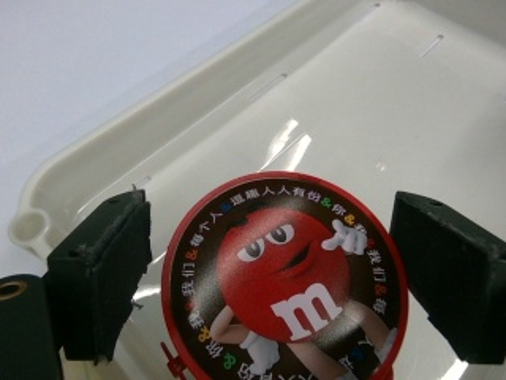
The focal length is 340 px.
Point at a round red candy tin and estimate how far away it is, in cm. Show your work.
Pixel: (283, 281)
Edges: (163, 276), (404, 276)
Size in the image = 404 - 163 = 241 px
Real size ≈ 5.5 cm
Distance from the camera = focal length × real size / size in the image = 340 × 5.5 / 241 = 7.8 cm
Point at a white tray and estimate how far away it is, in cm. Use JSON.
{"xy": [388, 97], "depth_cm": 22.7}
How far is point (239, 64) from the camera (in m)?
0.206
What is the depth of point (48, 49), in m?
0.251
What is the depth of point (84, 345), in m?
0.067
